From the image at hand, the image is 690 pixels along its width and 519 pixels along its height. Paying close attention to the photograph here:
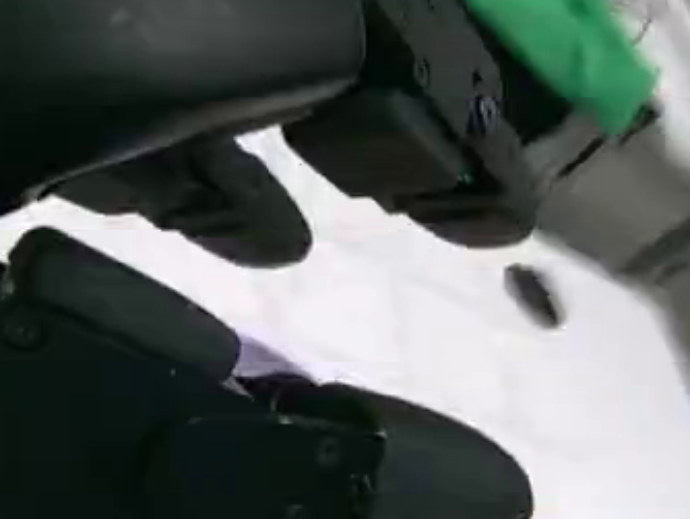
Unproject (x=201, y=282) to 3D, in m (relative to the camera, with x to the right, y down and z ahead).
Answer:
(-0.069, 0.011, 0.398)

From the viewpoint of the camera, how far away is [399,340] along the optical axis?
0.46m

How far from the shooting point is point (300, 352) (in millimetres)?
406

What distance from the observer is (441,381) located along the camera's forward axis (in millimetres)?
460

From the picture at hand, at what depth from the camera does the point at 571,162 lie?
34.93 inches

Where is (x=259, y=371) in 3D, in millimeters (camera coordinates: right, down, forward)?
(-36, 48, 345)

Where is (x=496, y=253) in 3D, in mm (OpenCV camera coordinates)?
(112, -4, 598)

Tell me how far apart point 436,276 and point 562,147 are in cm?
39.0

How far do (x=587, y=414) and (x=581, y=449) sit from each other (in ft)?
0.12

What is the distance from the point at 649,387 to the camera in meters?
0.61

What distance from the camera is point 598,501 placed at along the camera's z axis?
0.47m

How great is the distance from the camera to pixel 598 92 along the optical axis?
778 mm

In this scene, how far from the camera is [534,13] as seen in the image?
0.74 meters

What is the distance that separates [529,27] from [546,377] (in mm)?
361

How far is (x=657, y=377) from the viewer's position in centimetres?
62.7
